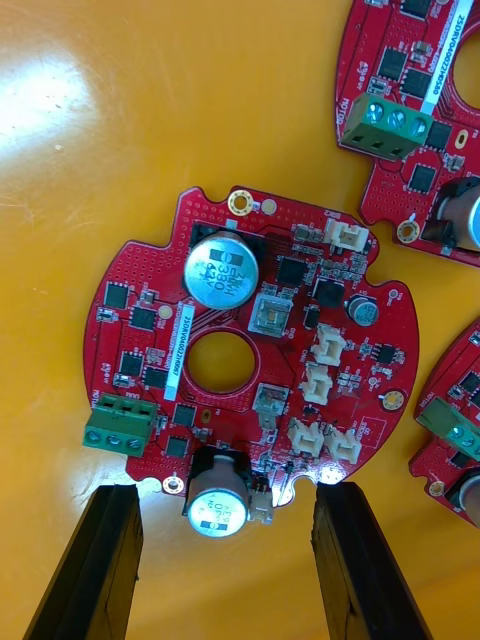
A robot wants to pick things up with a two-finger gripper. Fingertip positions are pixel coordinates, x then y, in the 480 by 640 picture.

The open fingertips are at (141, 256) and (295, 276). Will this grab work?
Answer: Yes

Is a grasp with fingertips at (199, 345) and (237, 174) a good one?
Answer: Yes

